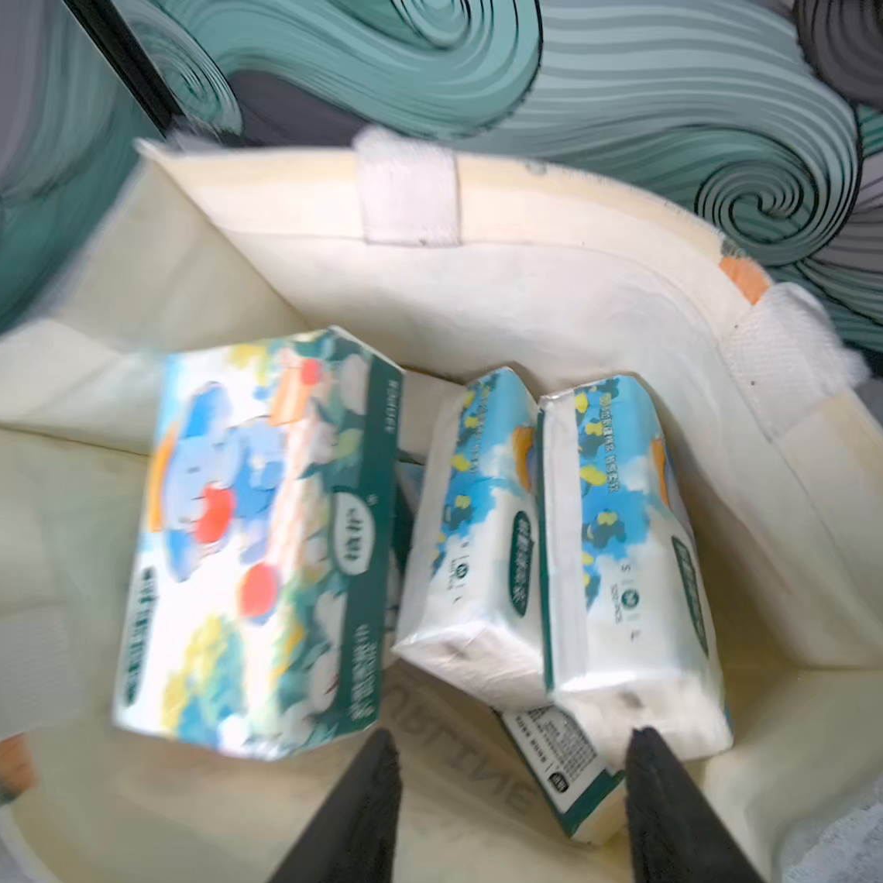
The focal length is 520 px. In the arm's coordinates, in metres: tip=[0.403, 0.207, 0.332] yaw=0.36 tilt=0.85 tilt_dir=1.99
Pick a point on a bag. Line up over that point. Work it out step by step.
Bag: pixel (550, 249)
Going straight down, the gripper lands at: (525, 715)
Gap right in the image ≈ 0.014 m
Gap up in the image ≈ 0.161 m
Image right, in the arm's axes = (cos(yaw), sin(yaw)) = (cos(0.36), sin(0.36)) = (0.936, 0.352)
Image up, in the arm's axes = (-sin(yaw), cos(yaw)) = (-0.352, 0.936)
Move = gap right * image right + gap up * image up = 0.014 * (0.936, 0.352) + 0.161 * (-0.352, 0.936) = (-0.044, 0.156) m
Goal = tip + move = (0.403, 0.207) + (-0.044, 0.156) = (0.359, 0.363) m
Length of the move = sqrt((-0.044)^2 + 0.156^2) = 0.162 m
Lined up to begin with (within 0.02 m)? 0.162 >= 0.02, so no
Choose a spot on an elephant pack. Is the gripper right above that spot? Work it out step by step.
Elephant pack: pixel (260, 541)
Going straight down, the gripper lands at: (525, 715)
Gap right in the image ≈ -0.090 m
Gap up in the image ≈ 0.054 m
Image right, in the arm's axes = (cos(yaw), sin(yaw)) = (cos(0.36), sin(0.36)) = (0.936, 0.352)
Image up, in the arm's axes = (-sin(yaw), cos(yaw)) = (-0.352, 0.936)
Move = gap right * image right + gap up * image up = -0.090 * (0.936, 0.352) + 0.054 * (-0.352, 0.936) = (-0.103, 0.019) m
Goal = tip + move = (0.403, 0.207) + (-0.103, 0.019) = (0.300, 0.226) m
Length of the move = sqrt((-0.103)^2 + 0.019^2) = 0.105 m
Lined up (within 0.02 m)? 0.105 >= 0.02, so no
